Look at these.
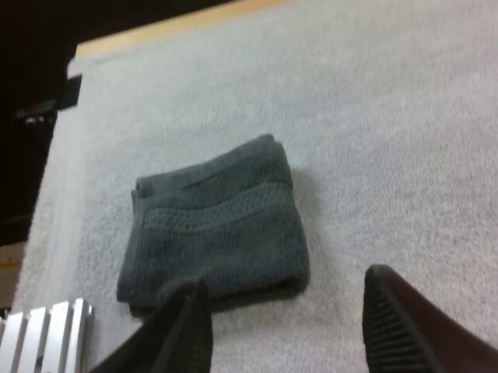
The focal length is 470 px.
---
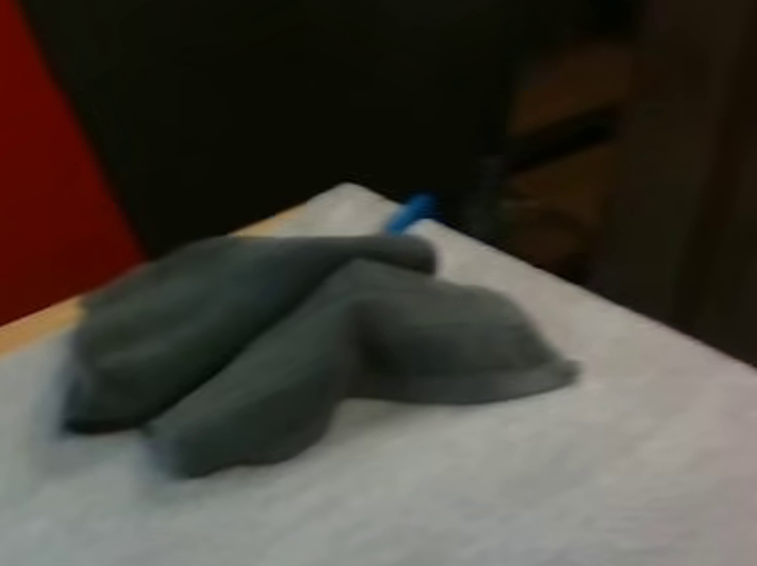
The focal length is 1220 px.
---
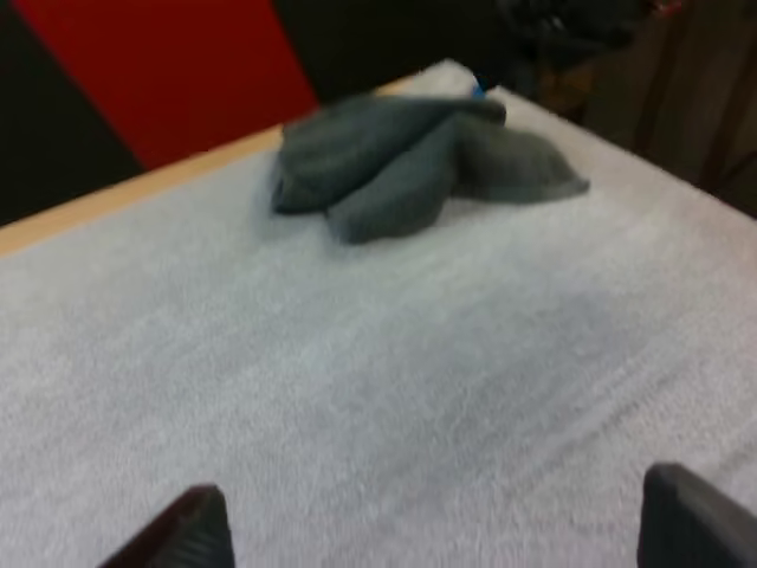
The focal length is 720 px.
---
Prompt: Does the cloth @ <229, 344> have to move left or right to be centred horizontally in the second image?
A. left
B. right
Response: B

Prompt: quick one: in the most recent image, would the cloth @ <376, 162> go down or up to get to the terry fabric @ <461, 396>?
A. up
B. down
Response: B

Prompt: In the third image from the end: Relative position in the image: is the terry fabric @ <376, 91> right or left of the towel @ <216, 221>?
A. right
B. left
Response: A

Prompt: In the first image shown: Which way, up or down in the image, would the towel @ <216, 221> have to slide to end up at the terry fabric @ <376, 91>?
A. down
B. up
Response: B

